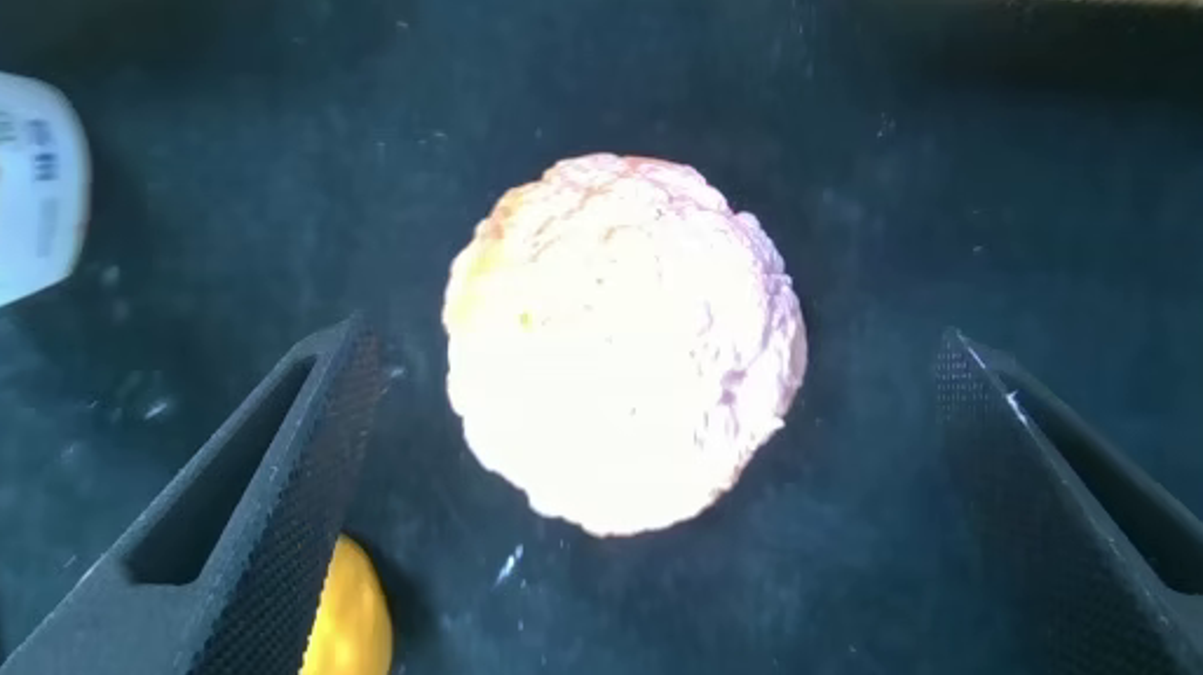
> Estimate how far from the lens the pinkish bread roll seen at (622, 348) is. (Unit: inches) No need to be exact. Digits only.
5
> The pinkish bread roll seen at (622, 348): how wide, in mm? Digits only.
67
